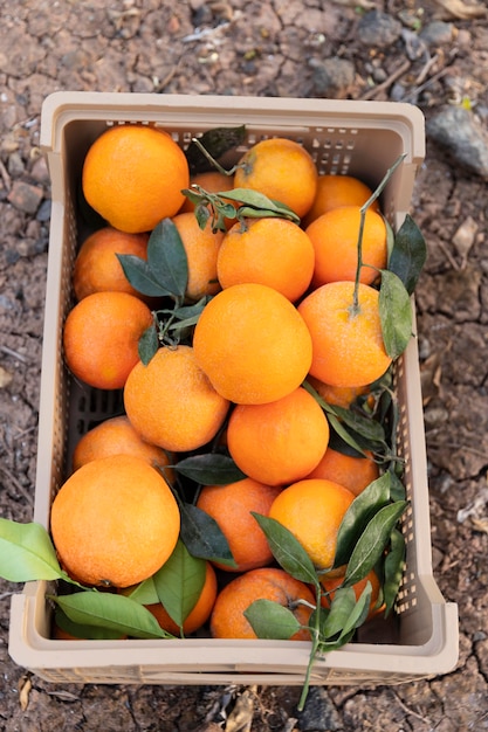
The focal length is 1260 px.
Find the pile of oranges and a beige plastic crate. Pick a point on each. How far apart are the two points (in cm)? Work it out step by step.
Pile of oranges: at (220, 371), depth ≈ 81.2 cm
Beige plastic crate: at (84, 406), depth ≈ 98.0 cm
Difference in the image plane ≈ 11.2 cm
Depth difference = 98.0 - 81.2 = 16.8 cm
Straight-line distance = sqrt(difference in the image plane^2 + depth difference^2) = sqrt(11.2^2 + 16.8^2) = 20.2 cm
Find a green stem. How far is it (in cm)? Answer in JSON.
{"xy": [362, 229], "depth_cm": 80.3}
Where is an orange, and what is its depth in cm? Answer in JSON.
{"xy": [115, 522], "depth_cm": 80.6}
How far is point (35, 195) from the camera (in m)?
1.11
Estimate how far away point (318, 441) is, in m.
0.85
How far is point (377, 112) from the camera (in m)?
0.93
